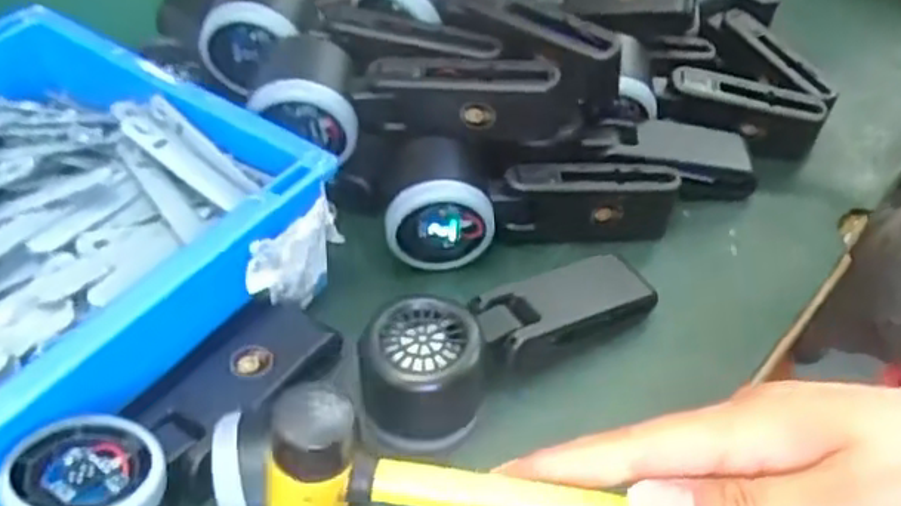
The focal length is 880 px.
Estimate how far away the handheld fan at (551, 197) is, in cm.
49.8
